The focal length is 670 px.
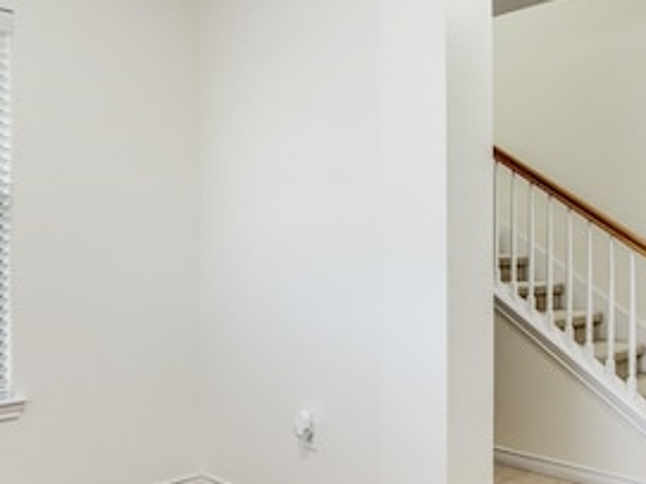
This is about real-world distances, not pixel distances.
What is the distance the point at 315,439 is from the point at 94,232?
49.6 inches

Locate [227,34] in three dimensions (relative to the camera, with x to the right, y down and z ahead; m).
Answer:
(-0.43, -0.92, 3.08)

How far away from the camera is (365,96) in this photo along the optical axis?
8.17ft

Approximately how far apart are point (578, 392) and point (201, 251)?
6.42ft

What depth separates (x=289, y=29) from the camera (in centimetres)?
279

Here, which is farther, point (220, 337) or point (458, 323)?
point (220, 337)

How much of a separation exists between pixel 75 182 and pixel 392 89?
137cm

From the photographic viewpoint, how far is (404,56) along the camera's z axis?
7.38 ft

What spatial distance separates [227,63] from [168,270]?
38.3 inches

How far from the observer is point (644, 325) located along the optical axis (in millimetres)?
3991

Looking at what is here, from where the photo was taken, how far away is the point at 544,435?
3.40m

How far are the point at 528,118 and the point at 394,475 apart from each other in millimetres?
3103

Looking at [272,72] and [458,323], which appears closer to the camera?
[458,323]

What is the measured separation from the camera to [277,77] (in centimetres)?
284

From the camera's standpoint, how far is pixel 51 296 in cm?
270

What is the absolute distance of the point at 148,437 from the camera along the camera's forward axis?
3008 millimetres

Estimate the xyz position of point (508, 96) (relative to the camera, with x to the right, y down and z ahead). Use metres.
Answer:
(1.30, -1.01, 4.76)

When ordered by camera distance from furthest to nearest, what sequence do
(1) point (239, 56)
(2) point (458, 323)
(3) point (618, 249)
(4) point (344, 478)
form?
(3) point (618, 249), (1) point (239, 56), (4) point (344, 478), (2) point (458, 323)

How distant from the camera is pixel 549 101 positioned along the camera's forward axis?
4.54 meters

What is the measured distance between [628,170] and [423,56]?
253cm

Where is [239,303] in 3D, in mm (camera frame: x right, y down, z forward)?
(-371, 280, 2999)

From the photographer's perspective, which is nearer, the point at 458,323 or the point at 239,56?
the point at 458,323

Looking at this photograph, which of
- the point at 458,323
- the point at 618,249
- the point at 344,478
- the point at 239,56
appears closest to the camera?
the point at 458,323
